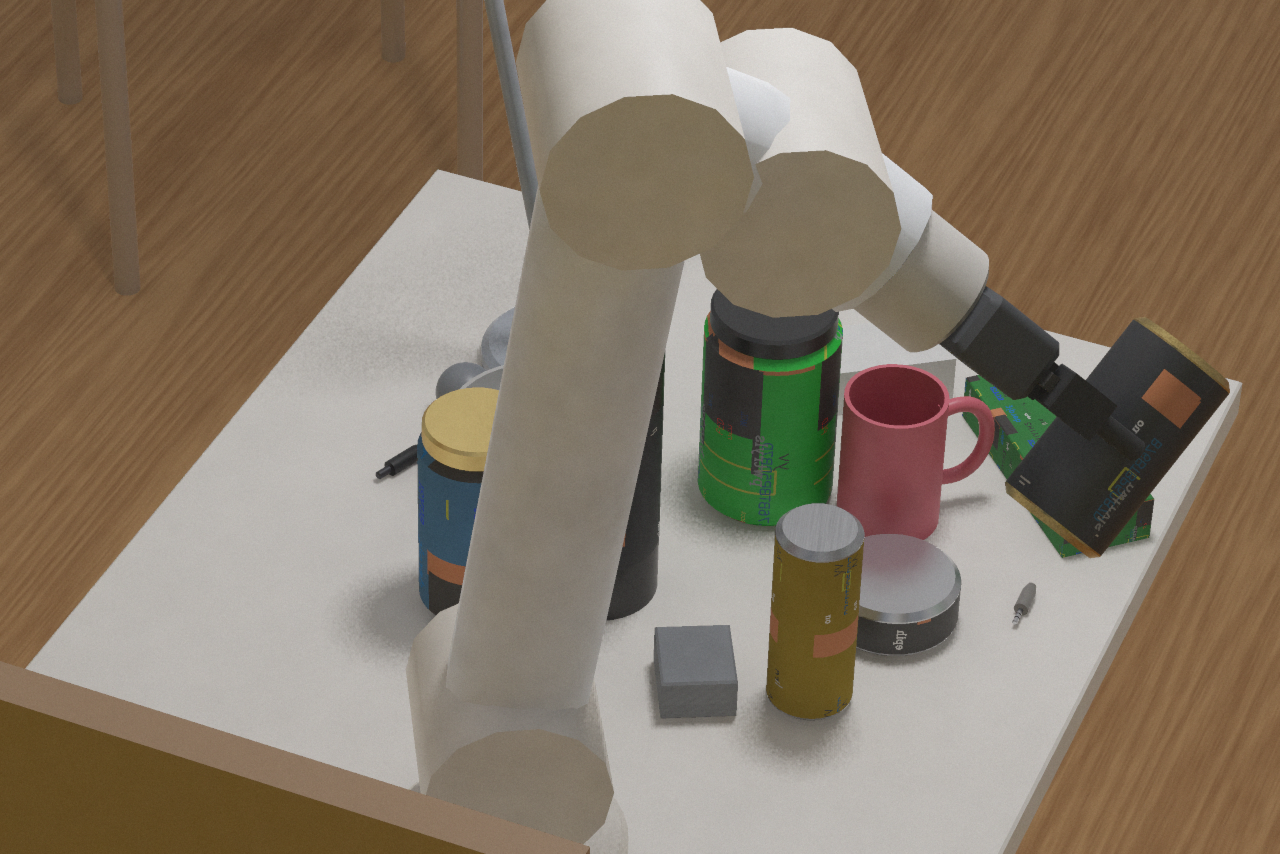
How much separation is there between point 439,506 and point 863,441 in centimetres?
27.9

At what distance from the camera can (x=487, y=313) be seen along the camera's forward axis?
9.209 ft

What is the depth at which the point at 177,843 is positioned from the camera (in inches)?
64.00

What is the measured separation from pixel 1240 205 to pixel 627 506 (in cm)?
250.2

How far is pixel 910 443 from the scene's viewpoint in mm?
2568

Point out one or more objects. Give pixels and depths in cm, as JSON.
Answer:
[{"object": "plug", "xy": [1024, 601], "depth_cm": 256.7}]

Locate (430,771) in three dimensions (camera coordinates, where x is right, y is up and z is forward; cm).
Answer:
(-11.5, -18.9, 224.7)

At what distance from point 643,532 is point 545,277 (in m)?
0.465

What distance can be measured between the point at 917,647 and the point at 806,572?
0.148 m

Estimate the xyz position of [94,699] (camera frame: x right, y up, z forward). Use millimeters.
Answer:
(-216, -108, 1620)

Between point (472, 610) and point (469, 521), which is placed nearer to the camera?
point (472, 610)

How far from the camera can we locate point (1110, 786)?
12.565 feet

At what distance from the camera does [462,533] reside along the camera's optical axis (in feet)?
8.186

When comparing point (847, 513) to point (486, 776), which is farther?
point (847, 513)

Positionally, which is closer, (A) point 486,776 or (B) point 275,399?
(A) point 486,776

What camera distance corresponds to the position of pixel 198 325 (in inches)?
171.68

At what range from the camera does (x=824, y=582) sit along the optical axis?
241.5 centimetres

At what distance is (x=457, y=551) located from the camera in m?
2.505
